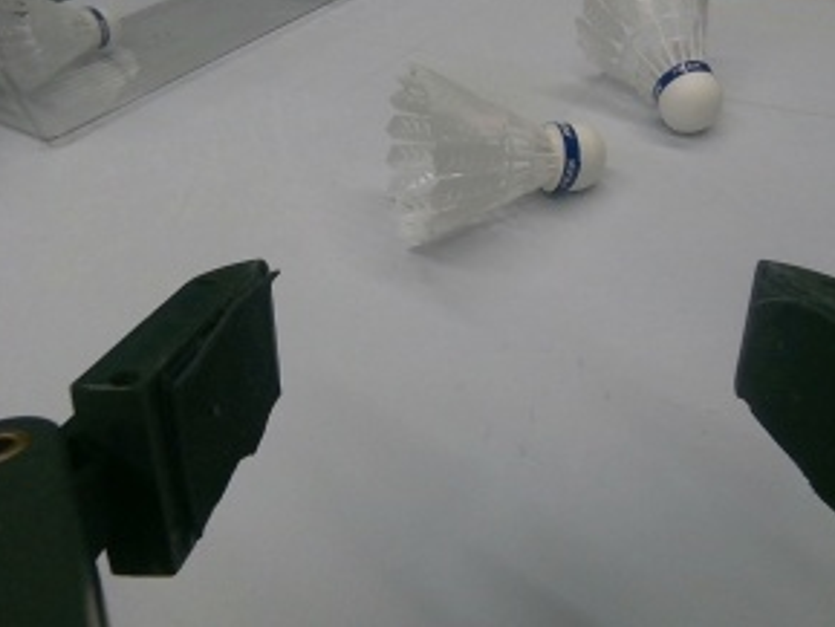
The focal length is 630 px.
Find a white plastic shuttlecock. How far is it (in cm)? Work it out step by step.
Location: (44, 33)
Edges: (29, 87), (50, 0)
Apparent size = √((50 − 29)² + (87 − 0)²) = 89 px
Physical size ≈ 4.3 cm
Depth = focal length × physical size / apparent size = 630 × 4.3 / 89 = 30.4 cm
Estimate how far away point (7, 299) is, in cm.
23.3
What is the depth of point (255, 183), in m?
0.275
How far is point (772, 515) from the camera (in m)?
0.142
